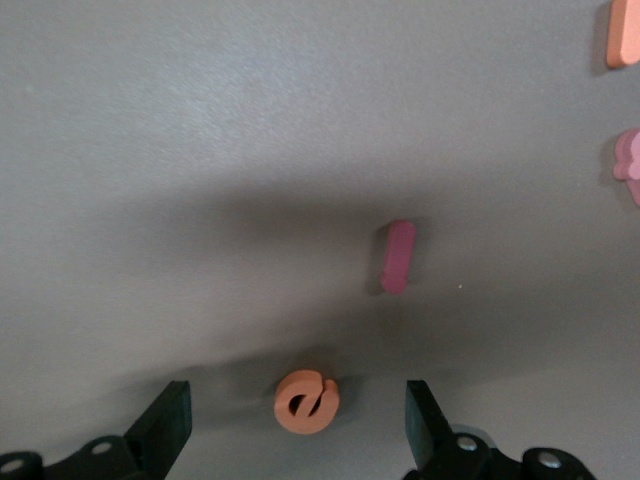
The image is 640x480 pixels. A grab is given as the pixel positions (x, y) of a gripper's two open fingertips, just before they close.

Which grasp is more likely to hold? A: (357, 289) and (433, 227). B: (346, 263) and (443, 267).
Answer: B

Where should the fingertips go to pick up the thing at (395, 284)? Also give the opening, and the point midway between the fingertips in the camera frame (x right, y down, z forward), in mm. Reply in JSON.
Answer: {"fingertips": [[357, 249], [434, 258]], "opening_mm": 32, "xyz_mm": [29, 4, 153]}

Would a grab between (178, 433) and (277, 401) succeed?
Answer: No

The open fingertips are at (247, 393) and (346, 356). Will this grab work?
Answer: No

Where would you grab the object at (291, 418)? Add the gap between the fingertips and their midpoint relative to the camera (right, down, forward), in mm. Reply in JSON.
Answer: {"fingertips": [[247, 407], [363, 395]], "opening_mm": 49, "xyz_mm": [-7, 66, 163]}

